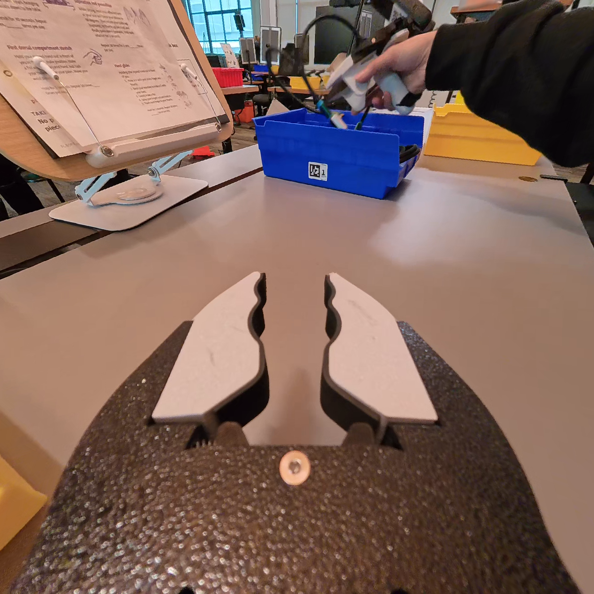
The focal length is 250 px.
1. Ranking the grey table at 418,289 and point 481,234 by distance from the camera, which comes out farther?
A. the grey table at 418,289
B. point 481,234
B
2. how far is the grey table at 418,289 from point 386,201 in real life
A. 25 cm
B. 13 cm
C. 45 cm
A
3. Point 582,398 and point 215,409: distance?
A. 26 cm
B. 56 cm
A
